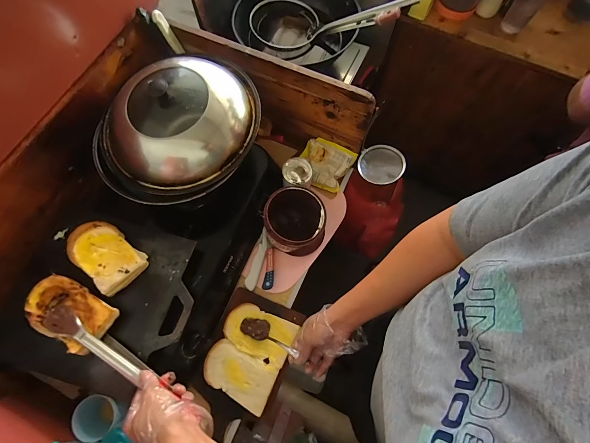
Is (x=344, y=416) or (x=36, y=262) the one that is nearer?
(x=36, y=262)

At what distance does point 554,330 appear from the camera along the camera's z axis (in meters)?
0.207

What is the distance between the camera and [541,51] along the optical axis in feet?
2.926

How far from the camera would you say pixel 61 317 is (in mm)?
522

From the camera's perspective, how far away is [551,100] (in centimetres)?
94.7

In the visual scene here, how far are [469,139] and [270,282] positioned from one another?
1.016 meters

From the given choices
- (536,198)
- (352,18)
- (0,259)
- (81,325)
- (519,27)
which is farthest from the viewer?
(519,27)

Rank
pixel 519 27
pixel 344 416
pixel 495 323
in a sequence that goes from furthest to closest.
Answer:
pixel 344 416 > pixel 519 27 > pixel 495 323

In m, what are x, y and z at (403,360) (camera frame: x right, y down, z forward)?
(0.136, 0.175, 0.374)

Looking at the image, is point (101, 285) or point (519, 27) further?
point (519, 27)

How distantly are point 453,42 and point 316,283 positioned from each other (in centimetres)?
93.2

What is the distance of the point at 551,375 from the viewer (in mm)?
191

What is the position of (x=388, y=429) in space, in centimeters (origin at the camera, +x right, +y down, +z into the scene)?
(10.4, 23.1, 33.1)

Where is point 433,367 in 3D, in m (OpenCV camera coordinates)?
(0.152, 0.159, 0.326)

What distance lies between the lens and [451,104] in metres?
1.092

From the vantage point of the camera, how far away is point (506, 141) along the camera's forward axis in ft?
3.742

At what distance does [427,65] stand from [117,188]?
103.2 cm

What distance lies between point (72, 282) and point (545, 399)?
0.670 meters

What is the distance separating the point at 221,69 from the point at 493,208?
0.555 m

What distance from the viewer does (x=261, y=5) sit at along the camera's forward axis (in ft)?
2.753

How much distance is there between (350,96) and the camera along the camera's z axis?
2.023ft

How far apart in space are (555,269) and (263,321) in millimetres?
550

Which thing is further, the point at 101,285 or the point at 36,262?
the point at 36,262
